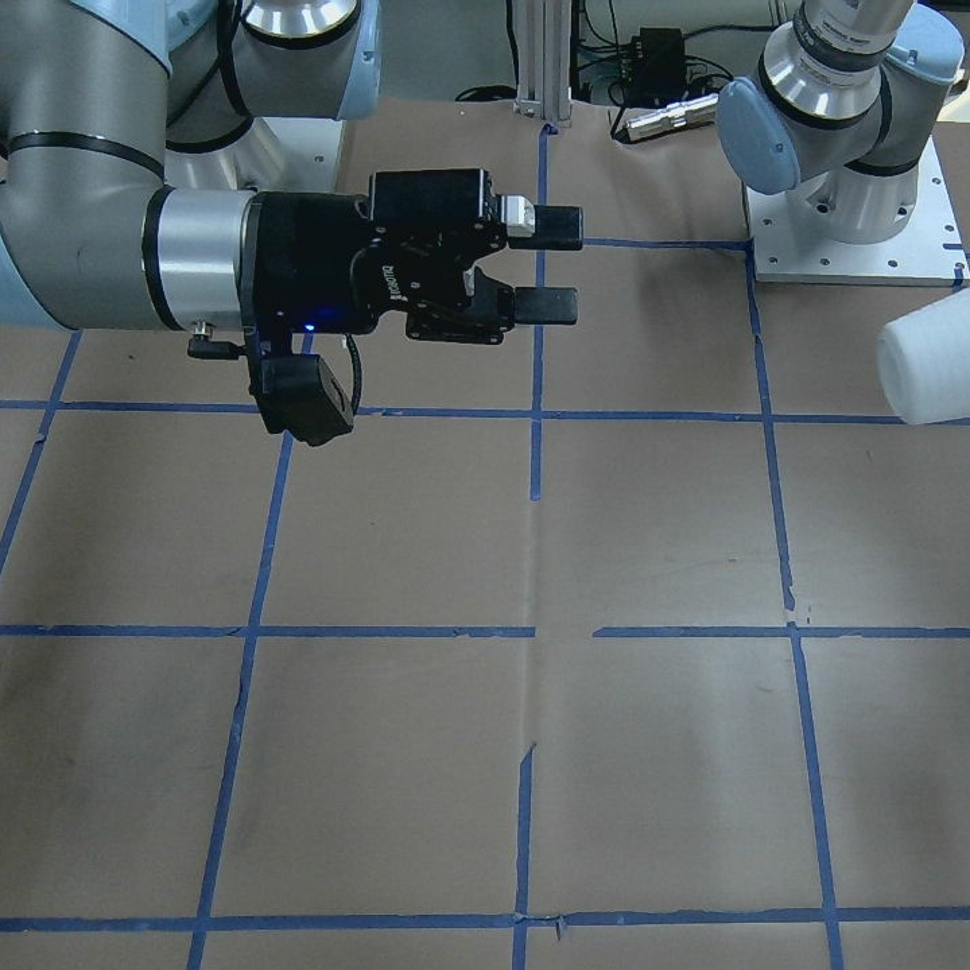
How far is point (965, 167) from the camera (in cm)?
119.0
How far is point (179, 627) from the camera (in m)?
0.84
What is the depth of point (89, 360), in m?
0.98
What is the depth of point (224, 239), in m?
0.48
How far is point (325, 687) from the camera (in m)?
0.82
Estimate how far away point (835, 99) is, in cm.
86.2
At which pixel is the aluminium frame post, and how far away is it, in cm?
(542, 27), 109.2 cm
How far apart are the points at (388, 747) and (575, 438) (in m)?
0.35
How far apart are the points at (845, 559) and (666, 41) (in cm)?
182.0
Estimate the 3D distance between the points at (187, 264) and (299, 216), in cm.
6.2
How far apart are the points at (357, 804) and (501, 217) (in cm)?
52.1
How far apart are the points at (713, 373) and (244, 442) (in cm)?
48.7
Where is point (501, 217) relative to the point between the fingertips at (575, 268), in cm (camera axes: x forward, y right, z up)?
-6.0, -3.5, 1.1
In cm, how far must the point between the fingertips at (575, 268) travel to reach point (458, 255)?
7.6
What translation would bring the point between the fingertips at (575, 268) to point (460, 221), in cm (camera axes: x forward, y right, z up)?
-7.4, -5.3, 0.5
